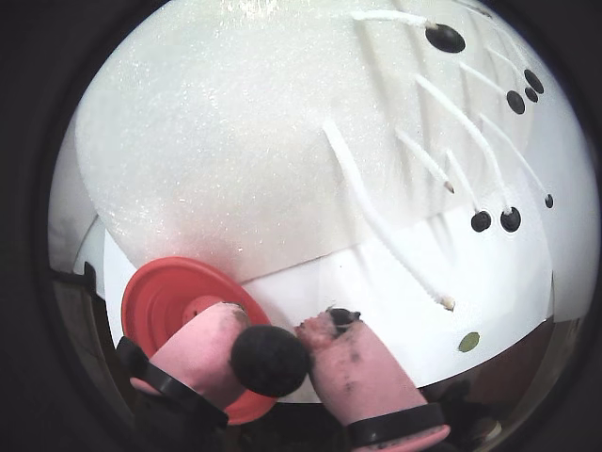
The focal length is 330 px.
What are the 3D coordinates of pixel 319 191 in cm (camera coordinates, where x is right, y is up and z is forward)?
(1.7, 2.1, 12.4)

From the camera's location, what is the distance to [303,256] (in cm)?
12.7

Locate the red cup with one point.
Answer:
(164, 296)

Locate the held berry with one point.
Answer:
(268, 361)

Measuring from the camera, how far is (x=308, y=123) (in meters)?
0.122

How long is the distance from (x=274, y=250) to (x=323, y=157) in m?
0.039

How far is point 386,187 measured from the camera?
0.127 metres

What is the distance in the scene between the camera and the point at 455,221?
131mm

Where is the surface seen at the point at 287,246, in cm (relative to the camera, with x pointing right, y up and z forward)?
(0.5, 0.0, 12.6)

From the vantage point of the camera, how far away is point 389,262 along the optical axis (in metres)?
0.129

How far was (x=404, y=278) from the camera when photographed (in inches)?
5.11

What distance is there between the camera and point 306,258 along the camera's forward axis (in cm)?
12.7

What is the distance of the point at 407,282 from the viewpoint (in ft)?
0.426
